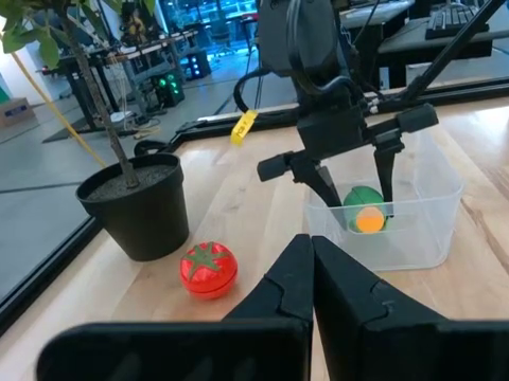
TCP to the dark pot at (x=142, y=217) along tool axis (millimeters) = 244
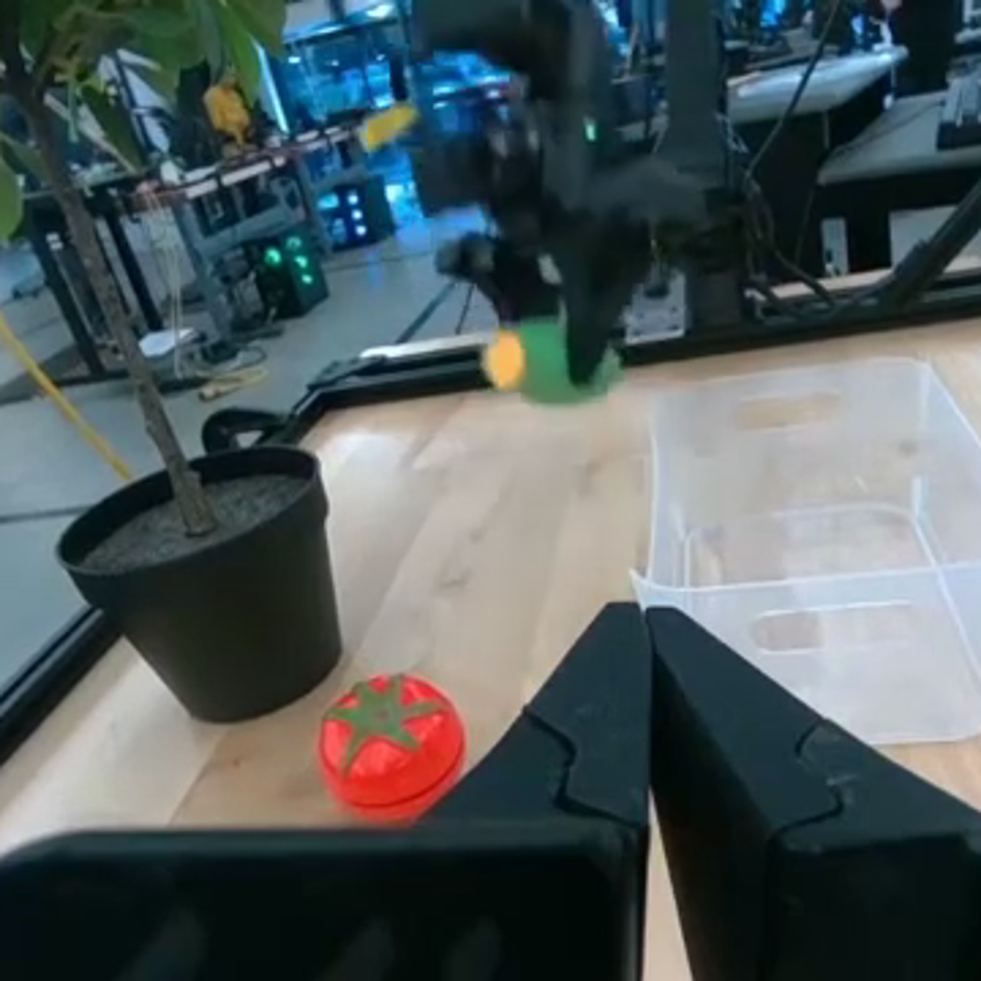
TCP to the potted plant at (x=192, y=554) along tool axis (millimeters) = 230
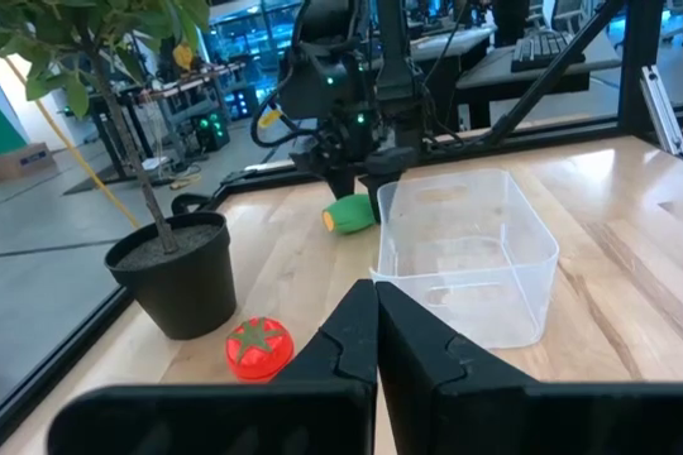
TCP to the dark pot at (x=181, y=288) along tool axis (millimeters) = 240
